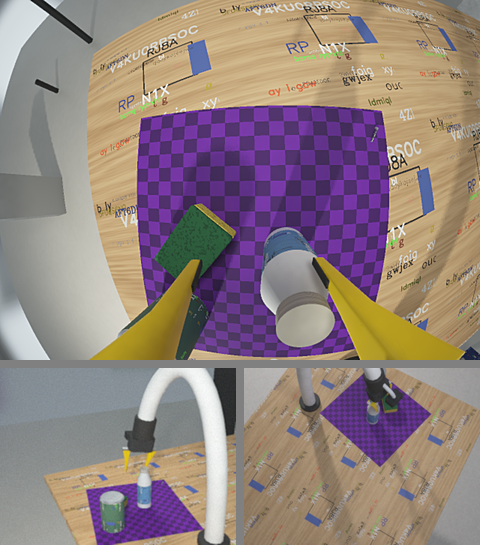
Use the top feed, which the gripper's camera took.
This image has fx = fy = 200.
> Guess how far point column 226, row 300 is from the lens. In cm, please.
Somewhere near 22 cm.
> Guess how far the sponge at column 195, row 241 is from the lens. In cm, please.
Somewhere near 20 cm.
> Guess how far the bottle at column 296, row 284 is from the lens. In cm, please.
Somewhere near 10 cm.
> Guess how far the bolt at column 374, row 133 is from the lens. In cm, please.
Somewhere near 20 cm.
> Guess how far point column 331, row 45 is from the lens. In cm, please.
Somewhere near 22 cm.
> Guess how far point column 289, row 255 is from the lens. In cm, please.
Somewhere near 13 cm.
